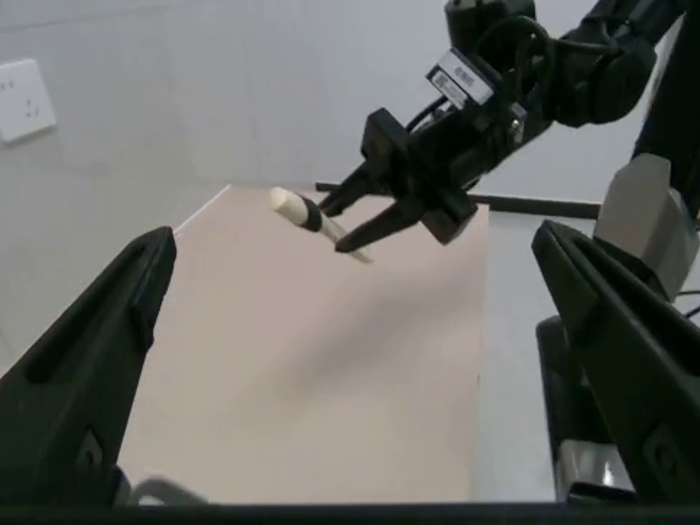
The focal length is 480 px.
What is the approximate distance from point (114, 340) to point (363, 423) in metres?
0.492

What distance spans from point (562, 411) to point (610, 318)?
49.6cm

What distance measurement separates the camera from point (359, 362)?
0.638 m

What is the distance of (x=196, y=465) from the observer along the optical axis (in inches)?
19.47

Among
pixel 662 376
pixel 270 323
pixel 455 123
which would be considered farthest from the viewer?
pixel 270 323

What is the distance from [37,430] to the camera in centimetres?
6.7

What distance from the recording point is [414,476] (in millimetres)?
487

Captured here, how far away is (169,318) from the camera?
28.29 inches

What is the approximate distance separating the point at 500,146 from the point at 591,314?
32.3 centimetres

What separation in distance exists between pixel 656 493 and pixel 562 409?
1.646ft

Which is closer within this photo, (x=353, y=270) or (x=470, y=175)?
(x=470, y=175)

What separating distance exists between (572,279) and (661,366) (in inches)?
1.21

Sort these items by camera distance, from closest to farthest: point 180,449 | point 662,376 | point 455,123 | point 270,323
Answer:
point 662,376 → point 455,123 → point 180,449 → point 270,323

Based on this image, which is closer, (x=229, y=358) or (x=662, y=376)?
(x=662, y=376)

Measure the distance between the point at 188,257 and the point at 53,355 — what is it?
846 millimetres

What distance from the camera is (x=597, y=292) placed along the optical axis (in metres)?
0.103

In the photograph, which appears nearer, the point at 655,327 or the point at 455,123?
the point at 655,327

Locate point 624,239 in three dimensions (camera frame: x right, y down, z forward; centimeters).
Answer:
(28.2, -2.3, 50.6)

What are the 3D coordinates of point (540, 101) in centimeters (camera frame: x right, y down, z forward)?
(16.0, -13.6, 41.2)

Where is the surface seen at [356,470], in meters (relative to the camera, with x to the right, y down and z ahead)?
(0.006, 0.216, 0.493)

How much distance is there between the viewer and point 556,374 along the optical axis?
0.585m

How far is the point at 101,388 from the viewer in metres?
0.082

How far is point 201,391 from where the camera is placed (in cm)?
58.8
